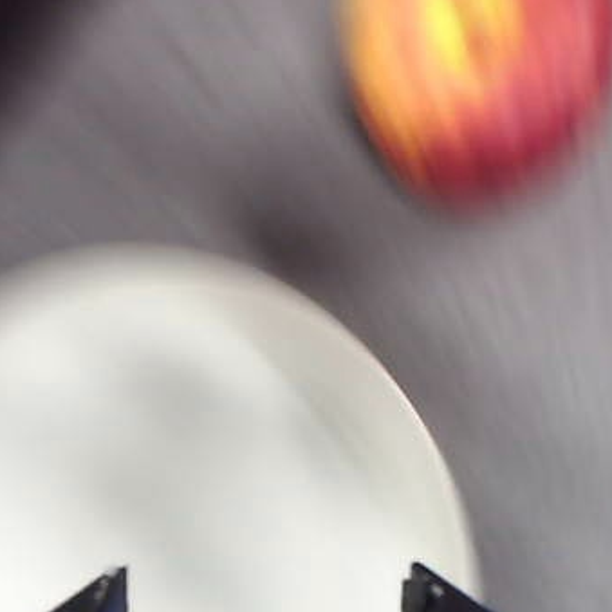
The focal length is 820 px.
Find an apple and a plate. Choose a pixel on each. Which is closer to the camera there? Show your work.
Apple: pixel (479, 76), depth ≈ 20.5 cm
Plate: pixel (147, 535), depth ≈ 27.7 cm
Comparison: 20.5 < 27.7
Answer: apple
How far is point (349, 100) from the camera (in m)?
0.295
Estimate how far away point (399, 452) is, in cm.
25.4
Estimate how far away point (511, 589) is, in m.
0.248
